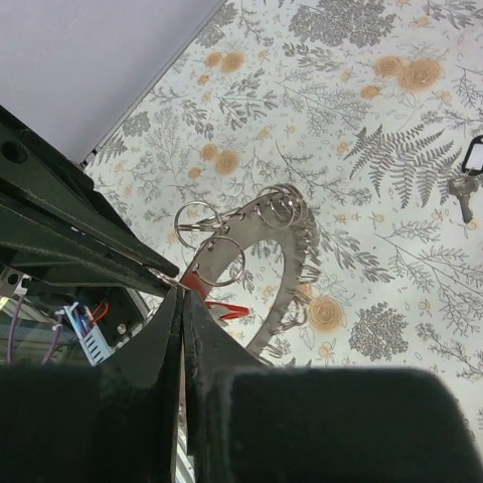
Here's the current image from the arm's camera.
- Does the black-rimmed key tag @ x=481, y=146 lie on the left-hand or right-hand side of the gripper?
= right
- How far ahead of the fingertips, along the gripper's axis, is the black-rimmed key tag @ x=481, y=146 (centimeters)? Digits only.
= 27.1
